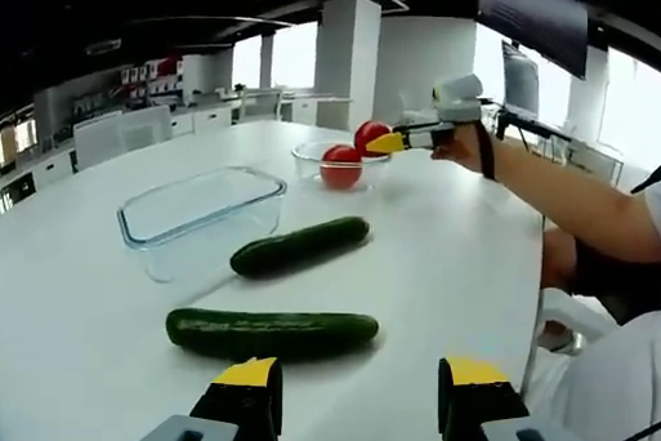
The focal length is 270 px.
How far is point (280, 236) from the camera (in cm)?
26.5
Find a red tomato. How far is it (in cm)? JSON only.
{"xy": [340, 178], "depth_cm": 43.8}
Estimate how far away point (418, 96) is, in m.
4.376
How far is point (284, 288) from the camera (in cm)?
24.2
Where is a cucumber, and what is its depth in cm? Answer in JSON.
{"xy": [277, 254], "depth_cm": 25.2}
